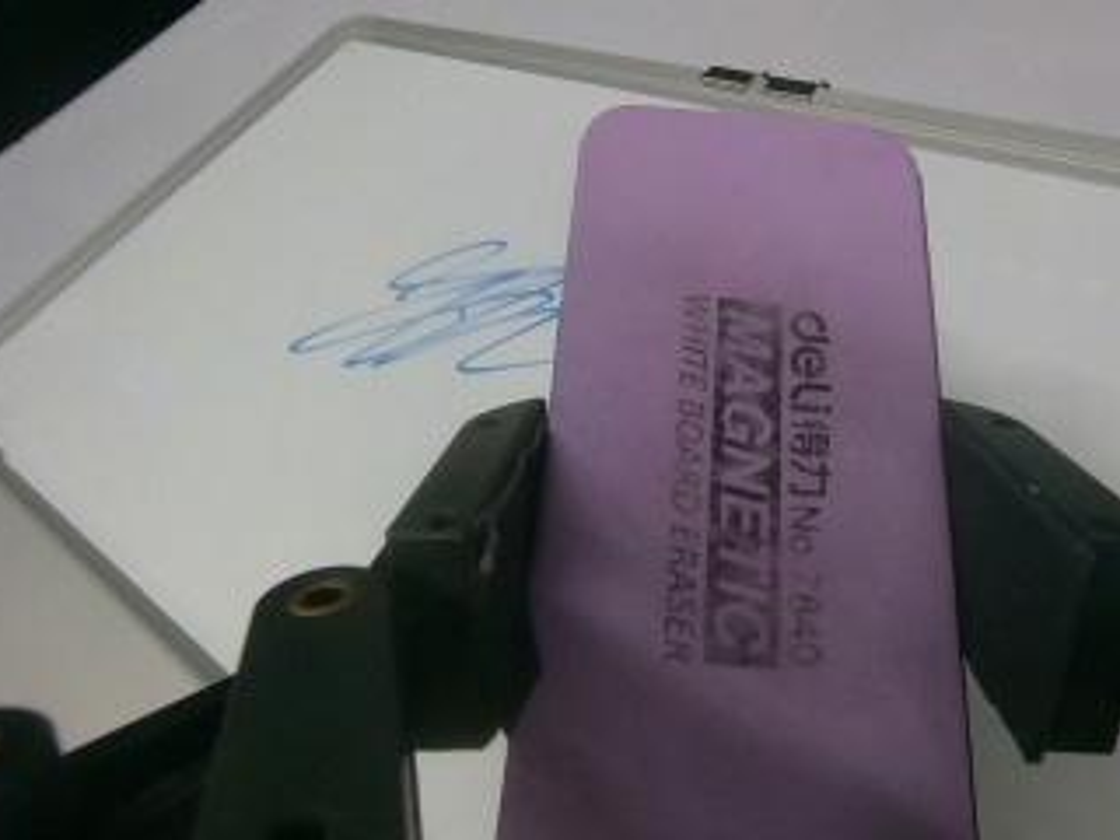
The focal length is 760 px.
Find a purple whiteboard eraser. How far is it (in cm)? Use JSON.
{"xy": [747, 708], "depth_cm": 8.1}
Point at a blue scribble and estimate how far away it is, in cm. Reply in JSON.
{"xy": [477, 306], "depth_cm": 24.5}
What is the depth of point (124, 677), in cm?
19.5
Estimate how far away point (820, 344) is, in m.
0.10
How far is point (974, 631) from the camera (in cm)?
8.4
